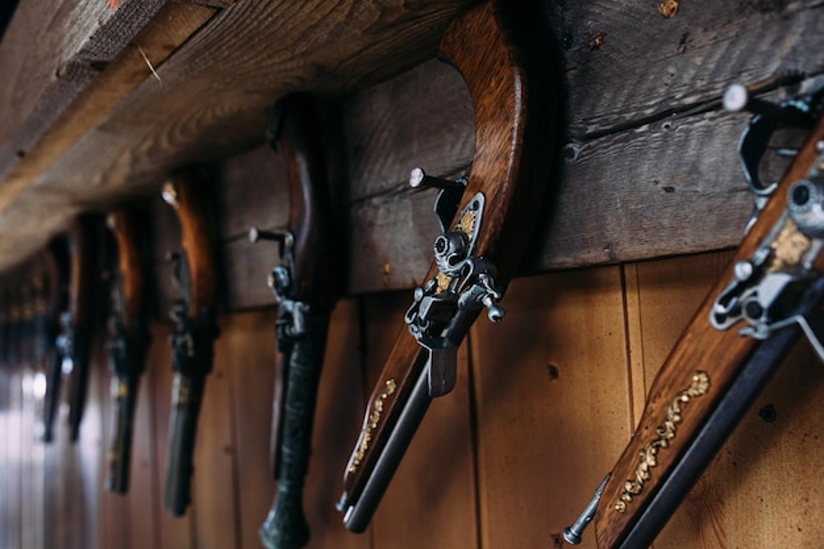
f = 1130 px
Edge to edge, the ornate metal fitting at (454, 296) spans 5.2 centimetres.
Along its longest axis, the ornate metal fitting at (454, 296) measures 12.4 centimetres.
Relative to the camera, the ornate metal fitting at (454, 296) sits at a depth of 67.4 centimetres.
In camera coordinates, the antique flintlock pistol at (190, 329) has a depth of 100.9 centimetres.
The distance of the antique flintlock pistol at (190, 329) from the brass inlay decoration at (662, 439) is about 52.3 centimetres.
